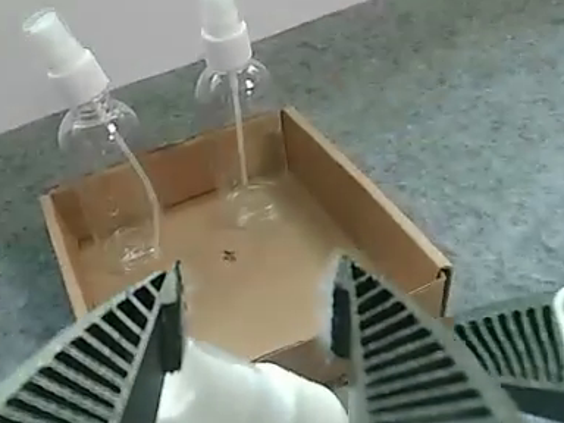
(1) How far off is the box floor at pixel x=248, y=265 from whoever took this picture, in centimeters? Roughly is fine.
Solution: About 33 centimeters from the camera.
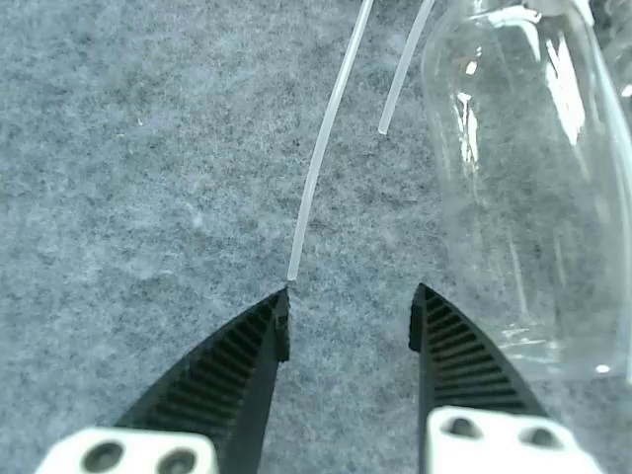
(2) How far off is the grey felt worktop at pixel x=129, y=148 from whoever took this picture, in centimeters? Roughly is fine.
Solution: About 14 centimeters from the camera.
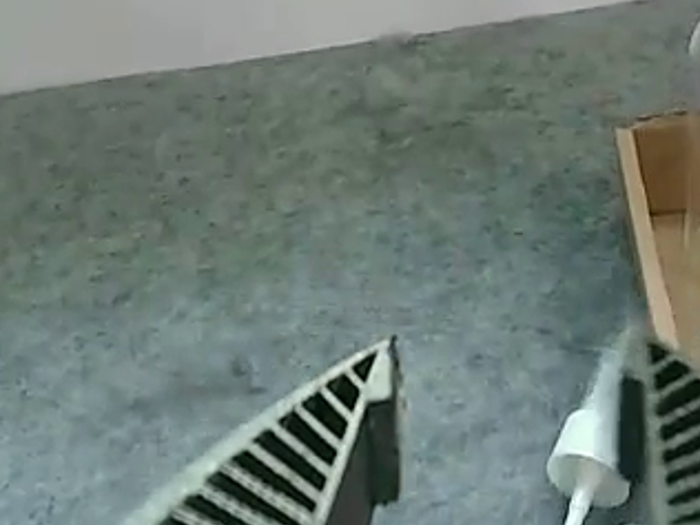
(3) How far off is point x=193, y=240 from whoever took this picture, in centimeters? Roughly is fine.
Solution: About 39 centimeters from the camera.
